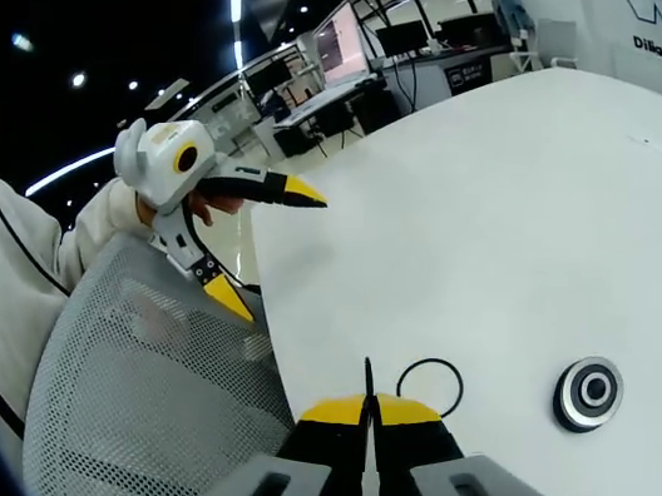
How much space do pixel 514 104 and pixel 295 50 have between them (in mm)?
5749

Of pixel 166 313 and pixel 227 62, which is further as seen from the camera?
pixel 227 62

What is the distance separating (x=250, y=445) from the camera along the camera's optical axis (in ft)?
0.529

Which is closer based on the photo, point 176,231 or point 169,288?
point 176,231

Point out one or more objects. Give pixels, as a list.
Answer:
- rubber ring (367, 375)

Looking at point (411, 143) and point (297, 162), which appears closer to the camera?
point (411, 143)

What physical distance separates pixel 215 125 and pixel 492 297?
6226 mm

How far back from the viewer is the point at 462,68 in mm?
1551

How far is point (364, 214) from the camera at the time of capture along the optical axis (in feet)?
1.045

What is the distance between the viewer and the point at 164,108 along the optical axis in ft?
14.039

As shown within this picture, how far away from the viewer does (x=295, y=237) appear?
36.2 centimetres

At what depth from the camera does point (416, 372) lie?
15.3 cm

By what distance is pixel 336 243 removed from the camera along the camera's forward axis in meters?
0.303

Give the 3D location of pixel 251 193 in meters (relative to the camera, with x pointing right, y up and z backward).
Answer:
(-0.082, 0.056, -0.259)

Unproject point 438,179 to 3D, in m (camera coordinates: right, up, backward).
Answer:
(0.129, 0.087, -0.300)

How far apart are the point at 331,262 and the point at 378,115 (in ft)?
8.493

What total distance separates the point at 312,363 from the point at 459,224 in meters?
0.183

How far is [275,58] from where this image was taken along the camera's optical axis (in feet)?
15.402
